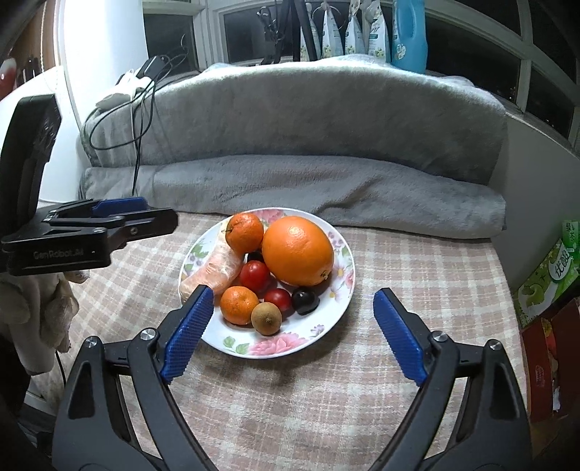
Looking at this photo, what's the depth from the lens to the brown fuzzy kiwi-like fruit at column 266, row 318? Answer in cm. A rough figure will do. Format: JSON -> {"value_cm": 17}
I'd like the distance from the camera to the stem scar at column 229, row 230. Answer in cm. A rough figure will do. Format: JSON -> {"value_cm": 21}
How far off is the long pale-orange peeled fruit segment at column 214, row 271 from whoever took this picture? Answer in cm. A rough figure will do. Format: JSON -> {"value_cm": 21}
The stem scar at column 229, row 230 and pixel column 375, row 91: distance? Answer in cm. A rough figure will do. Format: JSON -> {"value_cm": 23}
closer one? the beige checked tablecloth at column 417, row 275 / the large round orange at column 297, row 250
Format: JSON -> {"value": "large round orange"}
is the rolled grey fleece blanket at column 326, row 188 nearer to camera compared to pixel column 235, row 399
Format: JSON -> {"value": false}
